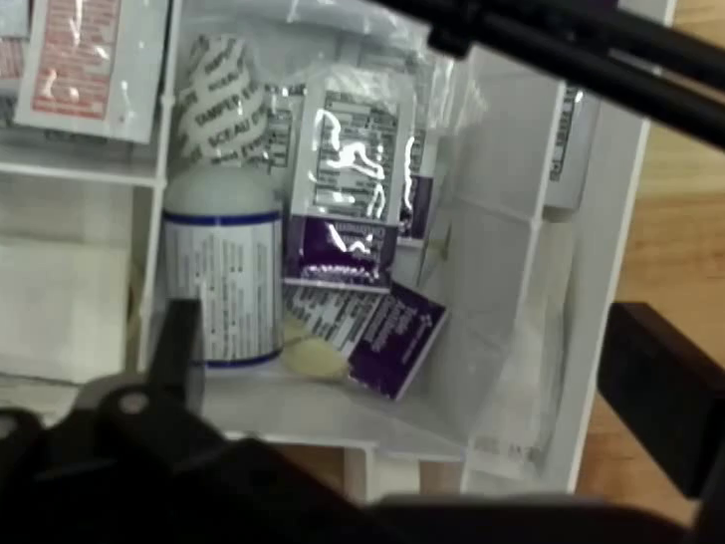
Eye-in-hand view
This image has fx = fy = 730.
camera range to the spot at [244, 360] ... 207 millimetres.
the stiffer-looking bottle seen at [221, 287] depth estimate ... 198 millimetres.
depth at the spot at [104, 370] ... 205 millimetres.
estimated depth of the spot at [410, 319] ... 232 millimetres.
deeper of the spot at [606, 337] and the spot at [445, 199] ... The spot at [445, 199].
the spot at [309, 206] observed depth ... 218 millimetres.
the spot at [493, 263] depth (from camera) ... 211 millimetres.
range the spot at [445, 199] to the stiffer-looking bottle seen at [221, 287] ... 79 millimetres.
